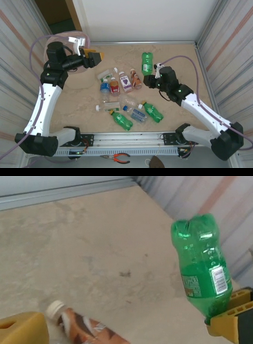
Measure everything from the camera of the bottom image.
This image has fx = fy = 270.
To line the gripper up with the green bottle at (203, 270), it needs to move 5.5 centimeters right.
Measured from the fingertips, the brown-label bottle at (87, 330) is 38.9 centimeters away.
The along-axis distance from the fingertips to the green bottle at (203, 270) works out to 20.6 centimeters.
